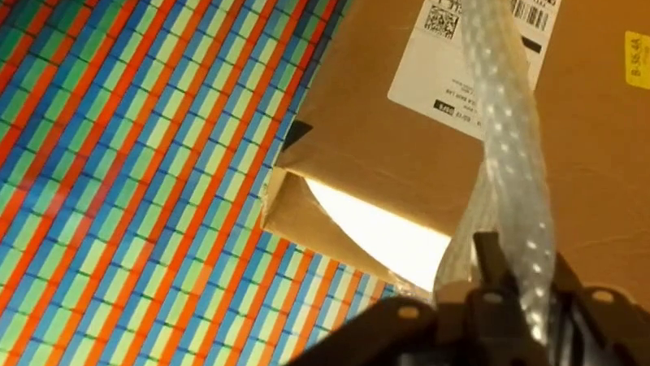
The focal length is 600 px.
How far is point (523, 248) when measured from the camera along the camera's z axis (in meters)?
0.139

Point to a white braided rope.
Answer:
[503,73]

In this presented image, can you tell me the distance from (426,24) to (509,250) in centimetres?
32.4

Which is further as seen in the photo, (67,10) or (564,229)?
(67,10)

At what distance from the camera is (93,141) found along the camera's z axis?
831 millimetres

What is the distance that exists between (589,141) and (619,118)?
3.7 centimetres

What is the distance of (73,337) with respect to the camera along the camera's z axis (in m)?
0.797

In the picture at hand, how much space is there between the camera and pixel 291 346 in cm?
86.6

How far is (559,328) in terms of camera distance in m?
0.132

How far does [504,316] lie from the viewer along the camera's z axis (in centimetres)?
11.7

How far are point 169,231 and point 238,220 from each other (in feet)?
0.302

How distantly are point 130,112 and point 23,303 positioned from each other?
272 mm

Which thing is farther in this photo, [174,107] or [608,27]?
[174,107]

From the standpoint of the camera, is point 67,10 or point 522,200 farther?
point 67,10

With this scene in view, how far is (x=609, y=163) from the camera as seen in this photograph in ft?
1.420

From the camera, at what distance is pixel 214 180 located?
0.867m

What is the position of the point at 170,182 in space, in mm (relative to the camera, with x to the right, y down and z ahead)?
(-208, 0, 850)

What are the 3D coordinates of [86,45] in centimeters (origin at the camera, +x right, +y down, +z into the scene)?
(-31.1, -18.2, 84.4)
